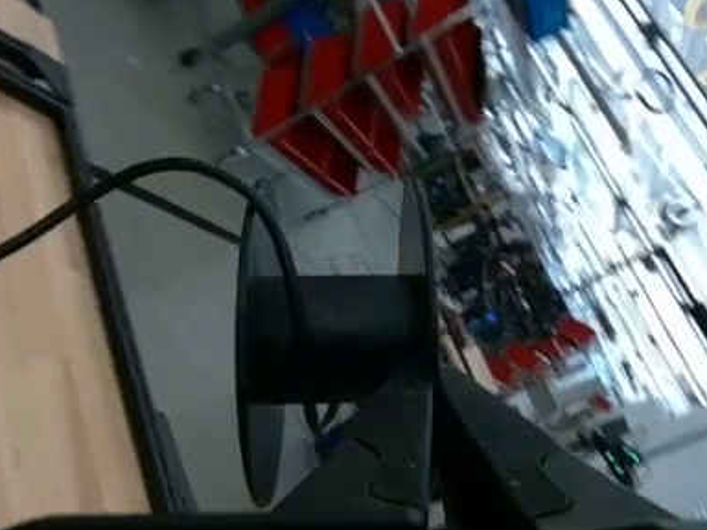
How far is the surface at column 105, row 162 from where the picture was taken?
2.24 m

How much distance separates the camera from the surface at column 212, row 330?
2.39 m

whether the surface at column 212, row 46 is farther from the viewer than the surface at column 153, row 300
Yes

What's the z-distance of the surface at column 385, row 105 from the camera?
3.36 m

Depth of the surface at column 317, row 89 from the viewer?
3.15 m

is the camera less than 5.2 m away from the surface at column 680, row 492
Yes

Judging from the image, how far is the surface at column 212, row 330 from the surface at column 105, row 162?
0.74 m

